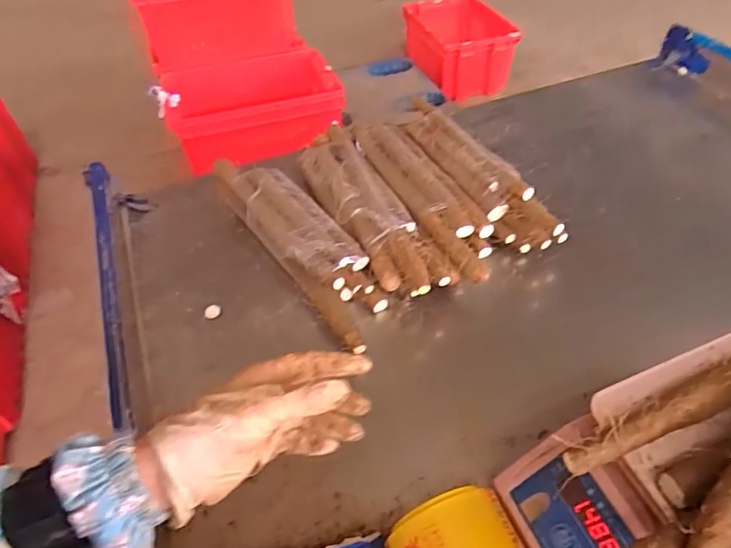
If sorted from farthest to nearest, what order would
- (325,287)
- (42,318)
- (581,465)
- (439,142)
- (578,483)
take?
(42,318)
(439,142)
(325,287)
(578,483)
(581,465)

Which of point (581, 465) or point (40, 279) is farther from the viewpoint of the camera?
point (40, 279)

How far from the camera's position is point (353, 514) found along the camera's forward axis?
0.493m

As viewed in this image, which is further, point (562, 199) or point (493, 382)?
point (562, 199)

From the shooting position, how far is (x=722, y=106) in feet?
3.401

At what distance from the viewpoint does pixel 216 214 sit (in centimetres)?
78.5

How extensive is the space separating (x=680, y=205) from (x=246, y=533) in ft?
2.631

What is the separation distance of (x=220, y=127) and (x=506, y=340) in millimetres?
1401

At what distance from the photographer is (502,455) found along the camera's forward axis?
52.3cm

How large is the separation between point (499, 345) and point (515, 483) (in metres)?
0.272

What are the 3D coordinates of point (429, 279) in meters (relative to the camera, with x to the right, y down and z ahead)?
(0.081, 0.007, 0.621)

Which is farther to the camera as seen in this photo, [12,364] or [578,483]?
[12,364]

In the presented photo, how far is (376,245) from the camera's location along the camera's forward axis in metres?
0.656

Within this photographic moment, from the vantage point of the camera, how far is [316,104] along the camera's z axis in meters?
1.780

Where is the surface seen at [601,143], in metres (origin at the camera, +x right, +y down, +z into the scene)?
(0.455, -0.252, 0.951)

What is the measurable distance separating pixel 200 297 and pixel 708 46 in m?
1.205

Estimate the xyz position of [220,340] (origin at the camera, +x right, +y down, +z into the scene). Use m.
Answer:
(-0.188, 0.086, 0.654)

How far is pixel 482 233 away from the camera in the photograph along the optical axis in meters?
0.696

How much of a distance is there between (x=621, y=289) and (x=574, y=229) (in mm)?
121

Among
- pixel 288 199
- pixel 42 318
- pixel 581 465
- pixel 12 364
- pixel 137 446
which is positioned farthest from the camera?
pixel 42 318

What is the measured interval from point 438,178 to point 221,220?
0.341 meters

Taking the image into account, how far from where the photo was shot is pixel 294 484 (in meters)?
0.517

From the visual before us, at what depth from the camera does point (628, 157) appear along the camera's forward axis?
86.4 centimetres
